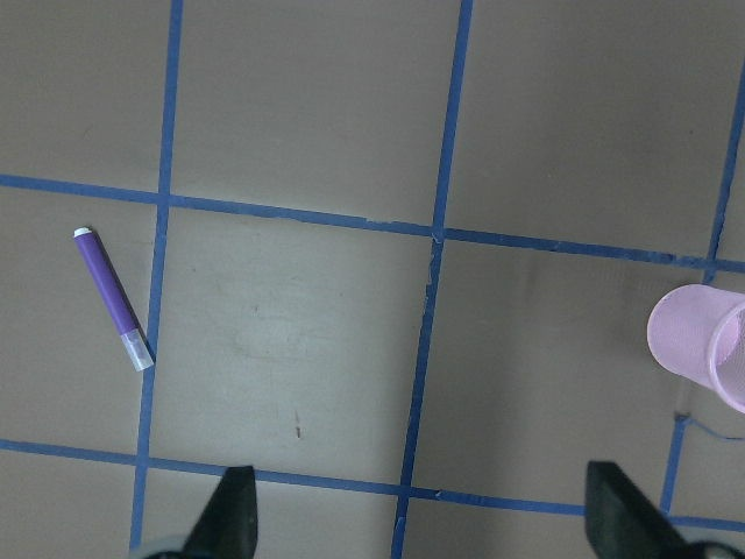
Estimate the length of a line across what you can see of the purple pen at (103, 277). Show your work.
True size ≈ 13.3 cm
Endpoints: (81, 228), (146, 367)
Size in the image = sqrt((146 - 81)^2 + (367 - 228)^2) = 153 px
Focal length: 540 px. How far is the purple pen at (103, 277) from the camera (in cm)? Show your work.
Depth = focal length * true size / size in the image = 540 * 13.3 / 153 = 46.9 cm
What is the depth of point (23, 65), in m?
0.46
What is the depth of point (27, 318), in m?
0.48
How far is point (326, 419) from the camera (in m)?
0.49
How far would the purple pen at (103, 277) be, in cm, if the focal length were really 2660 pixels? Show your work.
Depth = focal length * true size / size in the image = 2660 * 13.3 / 153 = 231.2 cm
